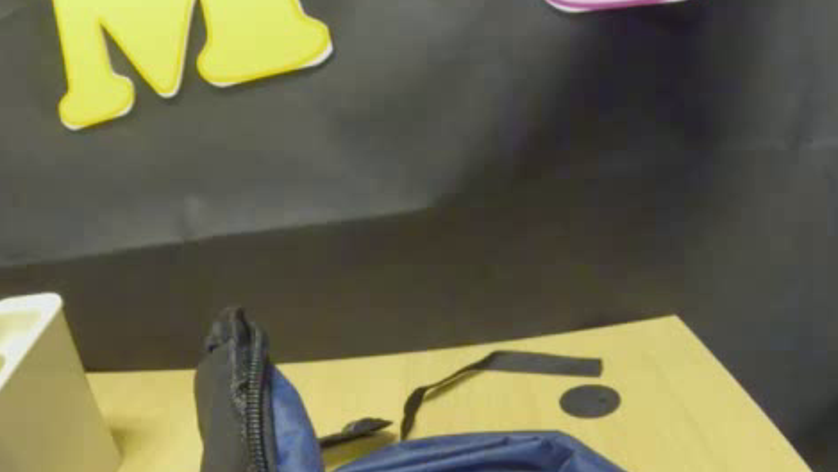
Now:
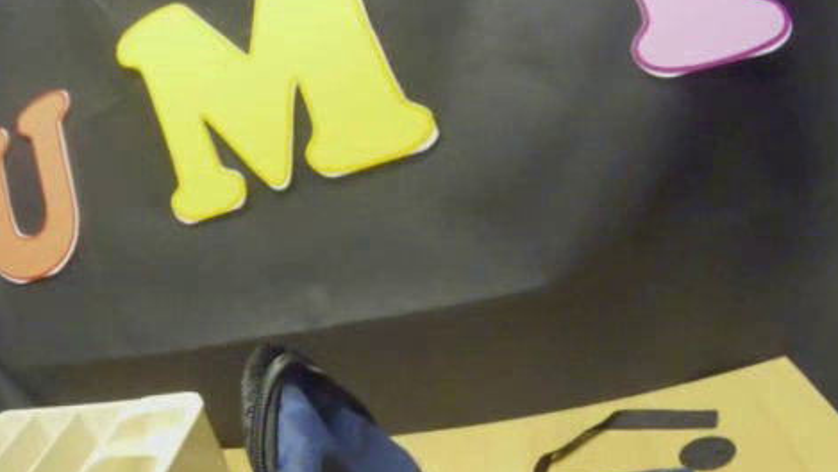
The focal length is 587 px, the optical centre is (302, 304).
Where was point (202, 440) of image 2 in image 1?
[53, 341]
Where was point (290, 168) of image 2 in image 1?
[180, 76]
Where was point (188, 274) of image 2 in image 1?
[67, 181]
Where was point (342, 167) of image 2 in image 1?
[232, 76]
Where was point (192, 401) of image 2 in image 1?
[50, 302]
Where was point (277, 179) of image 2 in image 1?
[166, 86]
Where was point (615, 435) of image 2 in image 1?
[493, 376]
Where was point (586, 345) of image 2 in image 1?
[464, 278]
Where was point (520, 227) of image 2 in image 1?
[404, 149]
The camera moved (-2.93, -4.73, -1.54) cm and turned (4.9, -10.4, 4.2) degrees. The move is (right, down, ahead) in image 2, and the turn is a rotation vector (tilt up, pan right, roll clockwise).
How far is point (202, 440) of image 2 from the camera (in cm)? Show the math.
Match in image 1: (53, 341)
Lens distortion: too large to triangulate
Depth ≈ 48.6 cm
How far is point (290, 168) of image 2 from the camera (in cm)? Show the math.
Match in image 1: (180, 76)
Lens distortion: too large to triangulate
Depth ≈ 64.0 cm
